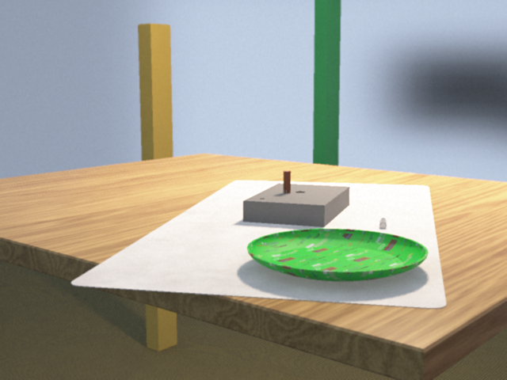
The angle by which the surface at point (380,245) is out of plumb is 65 degrees.
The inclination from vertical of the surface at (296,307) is 90 degrees.
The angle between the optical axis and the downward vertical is 81 degrees.
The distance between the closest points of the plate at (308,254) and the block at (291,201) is 3.9 inches.
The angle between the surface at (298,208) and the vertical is 1 degree.
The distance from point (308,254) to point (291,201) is 7.5 inches.
